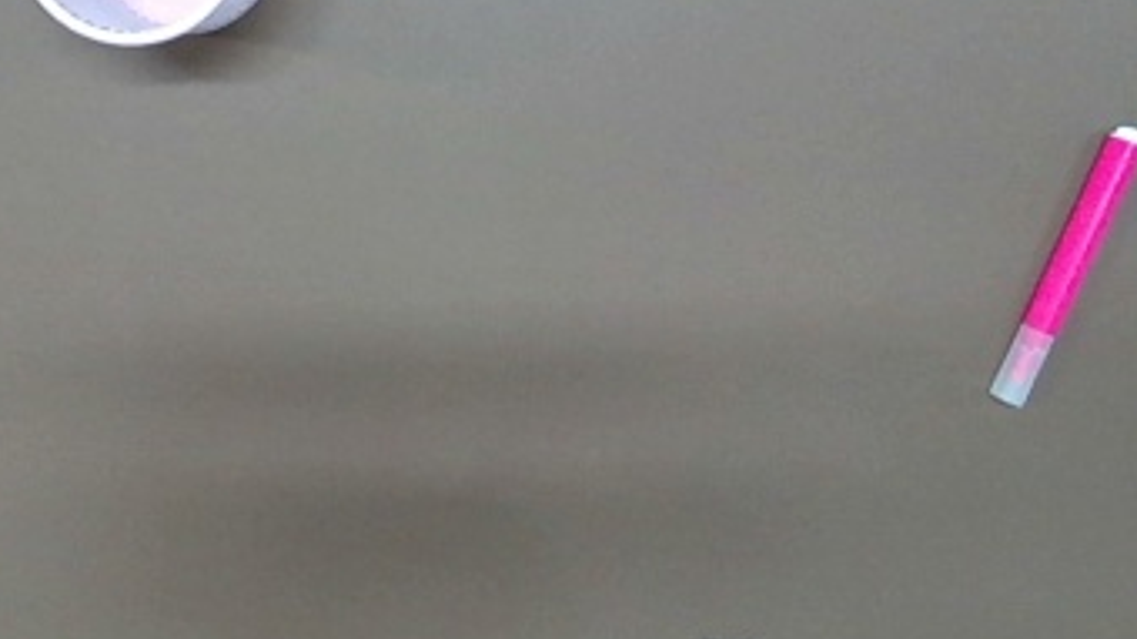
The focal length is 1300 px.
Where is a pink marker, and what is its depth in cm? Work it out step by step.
Position in the image: (1121, 148)
Edges: (1005, 403), (1134, 127)
Size in the image = sqrt((1134 - 1005)**2 + (403 - 127)**2) = 305 px
Actual size ~ 13.4 cm
Depth = focal length * actual size / size in the image = 1300 * 13.4 / 305 = 57.1 cm
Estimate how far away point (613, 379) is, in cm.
59.3
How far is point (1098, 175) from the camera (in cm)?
56.2
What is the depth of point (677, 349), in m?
0.590
